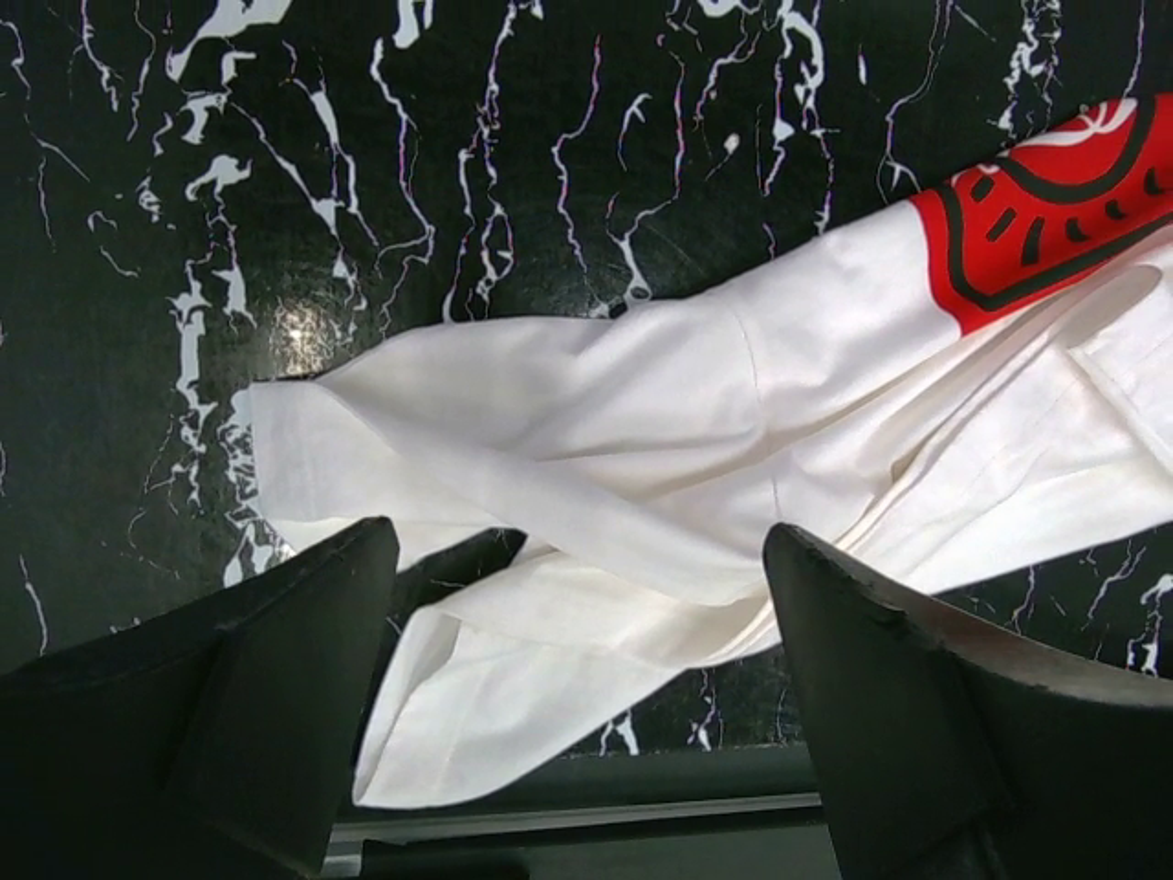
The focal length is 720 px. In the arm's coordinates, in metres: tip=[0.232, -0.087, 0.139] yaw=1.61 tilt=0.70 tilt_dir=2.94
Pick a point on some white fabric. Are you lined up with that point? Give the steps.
White fabric: at (809, 395)
Going straight down, the gripper lands at: (516, 435)
Error right in the picture ~ 0.111 m
Error up in the picture ~ 0.018 m
Picture right, in the arm's axes = (cos(yaw), sin(yaw)) = (cos(1.61), sin(1.61)) = (-0.039, 0.999)
Picture up, in the arm's axes = (-sin(yaw), cos(yaw)) = (-0.999, -0.039)
Move = error right * picture right + error up * picture up = 0.111 * (-0.039, 0.999) + 0.018 * (-0.999, -0.039) = (-0.022, 0.110) m
New position = tip + move = (0.232, -0.087) + (-0.022, 0.110) = (0.210, 0.023) m
Distance to move = sqrt((-0.022)**2 + 0.110**2) = 0.112 m
Lined up (within 0.02 m)? 0.112 >= 0.02, so no
